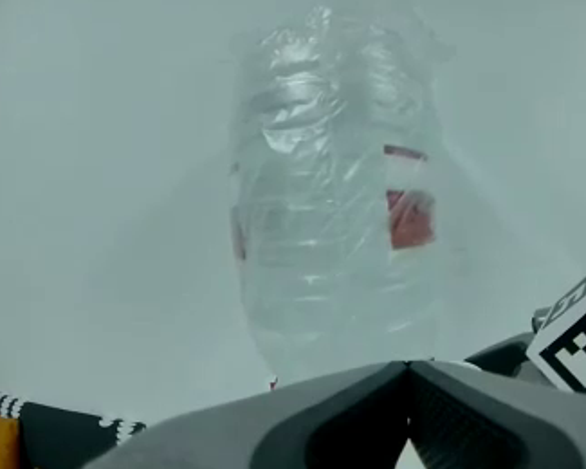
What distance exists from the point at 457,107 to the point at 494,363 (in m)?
0.617

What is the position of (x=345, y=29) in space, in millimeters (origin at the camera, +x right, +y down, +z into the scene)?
(39, -212, 240)

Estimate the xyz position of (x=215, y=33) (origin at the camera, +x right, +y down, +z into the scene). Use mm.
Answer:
(-228, -490, 620)

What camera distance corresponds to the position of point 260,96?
0.252 meters

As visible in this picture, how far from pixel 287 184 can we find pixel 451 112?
1.874 ft

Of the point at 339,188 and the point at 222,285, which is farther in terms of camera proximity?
the point at 222,285

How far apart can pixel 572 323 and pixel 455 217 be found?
0.508 m

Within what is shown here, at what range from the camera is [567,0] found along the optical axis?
1.648 feet

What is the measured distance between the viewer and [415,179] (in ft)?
0.868

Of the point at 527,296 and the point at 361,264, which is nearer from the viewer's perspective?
the point at 361,264

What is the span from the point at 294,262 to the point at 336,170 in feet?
0.296

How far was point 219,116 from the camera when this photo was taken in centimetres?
62.1

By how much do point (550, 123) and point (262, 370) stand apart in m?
1.074

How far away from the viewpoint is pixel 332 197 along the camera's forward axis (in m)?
0.241

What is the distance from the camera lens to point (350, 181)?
0.786 feet

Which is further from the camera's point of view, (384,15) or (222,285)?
(222,285)

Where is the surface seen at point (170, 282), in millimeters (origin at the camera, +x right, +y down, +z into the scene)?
(-280, 107, 641)

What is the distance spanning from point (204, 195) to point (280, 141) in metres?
0.422

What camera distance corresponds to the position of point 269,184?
253 millimetres

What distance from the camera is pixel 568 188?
53.6 centimetres

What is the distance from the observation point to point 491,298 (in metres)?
0.566
